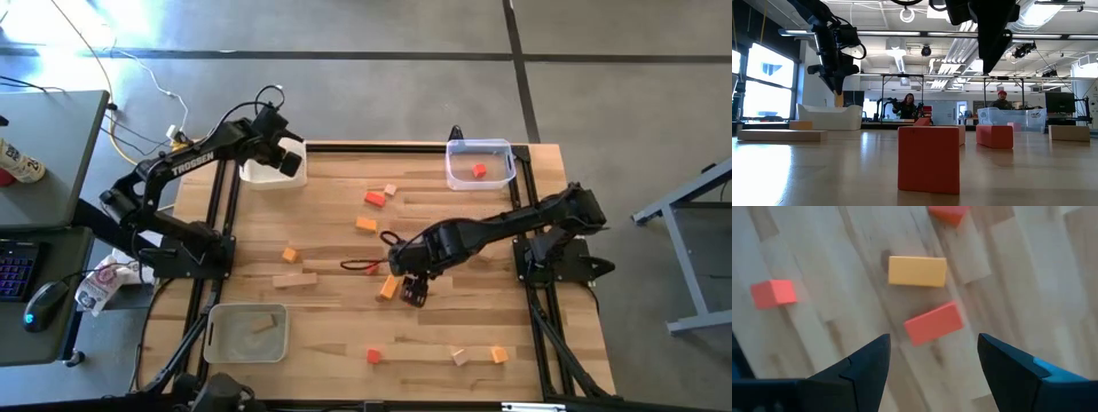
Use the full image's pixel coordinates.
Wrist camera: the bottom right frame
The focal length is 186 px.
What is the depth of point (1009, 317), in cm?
21.9
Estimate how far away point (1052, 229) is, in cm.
20.1
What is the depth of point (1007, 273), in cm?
21.2
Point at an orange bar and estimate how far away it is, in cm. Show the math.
Position in the image: (918, 270)
Endpoints: (888, 270), (946, 272)
Size in the image = √((946 - 888)² + (272 - 270)²) = 58 px
Physical size ≈ 6.1 cm
Distance = focal length · physical size / size in the image = 186 · 6.1 / 58 = 19.6 cm
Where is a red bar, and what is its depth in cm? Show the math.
Position in the image: (933, 323)
Endpoints: (908, 334), (959, 313)
Size in the image = √((959 - 908)² + (334 - 313)²) = 55 px
Physical size ≈ 5.9 cm
Distance = focal length · physical size / size in the image = 186 · 5.9 / 55 = 20.0 cm
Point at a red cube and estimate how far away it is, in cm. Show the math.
Position in the image: (772, 294)
Endpoints: (770, 280), (776, 306)
Size in the image = √((776 - 770)² + (306 - 280)²) = 27 px
Physical size ≈ 3.1 cm
Distance = focal length · physical size / size in the image = 186 · 3.1 / 27 = 21.4 cm
